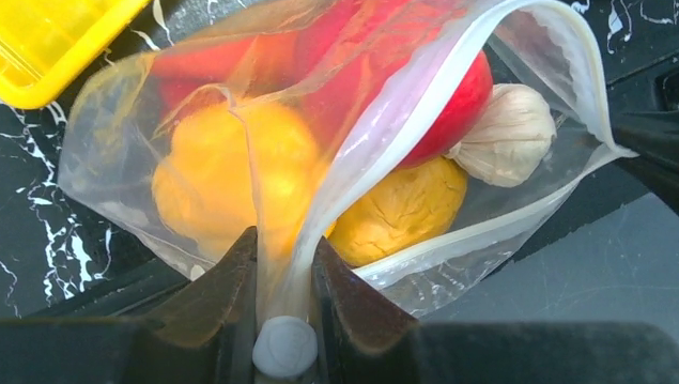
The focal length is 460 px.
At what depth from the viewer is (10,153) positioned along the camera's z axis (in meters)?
0.310

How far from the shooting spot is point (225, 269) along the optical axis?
103 millimetres

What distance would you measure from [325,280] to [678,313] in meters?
0.590

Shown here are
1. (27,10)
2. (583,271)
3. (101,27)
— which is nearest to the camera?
(101,27)

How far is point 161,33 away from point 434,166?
0.231 m

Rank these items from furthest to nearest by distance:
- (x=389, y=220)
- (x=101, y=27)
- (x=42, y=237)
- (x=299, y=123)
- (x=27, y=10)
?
1. (x=42, y=237)
2. (x=27, y=10)
3. (x=101, y=27)
4. (x=389, y=220)
5. (x=299, y=123)

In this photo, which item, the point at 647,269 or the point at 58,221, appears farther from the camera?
the point at 647,269

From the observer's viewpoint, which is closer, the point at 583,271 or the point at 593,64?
the point at 593,64

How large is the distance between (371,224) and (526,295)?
319mm

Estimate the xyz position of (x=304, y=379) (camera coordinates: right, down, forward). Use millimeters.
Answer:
(-8, 42, 104)

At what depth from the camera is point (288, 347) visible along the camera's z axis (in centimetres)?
10.2

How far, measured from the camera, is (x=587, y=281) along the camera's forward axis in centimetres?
49.3

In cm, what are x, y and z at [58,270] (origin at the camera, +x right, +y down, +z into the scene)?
(-21.7, 6.1, 33.6)

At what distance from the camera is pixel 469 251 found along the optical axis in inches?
8.31

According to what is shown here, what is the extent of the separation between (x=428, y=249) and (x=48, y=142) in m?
0.281

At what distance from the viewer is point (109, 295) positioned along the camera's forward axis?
0.353m

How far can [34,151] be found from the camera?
1.033 feet

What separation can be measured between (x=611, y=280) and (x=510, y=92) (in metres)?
0.386

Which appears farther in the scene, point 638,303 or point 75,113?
point 638,303

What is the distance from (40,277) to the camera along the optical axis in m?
0.333

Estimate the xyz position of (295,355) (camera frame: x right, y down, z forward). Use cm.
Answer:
(-1.0, 3.6, 10.2)

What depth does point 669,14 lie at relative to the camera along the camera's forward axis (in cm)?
46.2

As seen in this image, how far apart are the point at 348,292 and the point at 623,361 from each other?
61 mm
